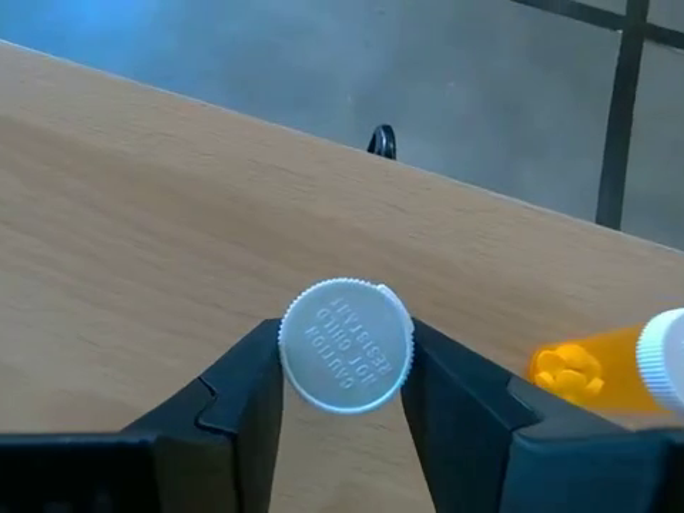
Report the depth value at the orange bottle at (636,366).
11.1 cm
Euclidean distance, fingertips → the white-capped bottle at (348,346)?
1.7 cm
How far up or down in the gripper frame must the TCP shift to be aligned with the orange bottle at (636,366)?
down 0.8 cm
how far left-right is the orange bottle at (636,366) relative to the hand
right 7.0 cm
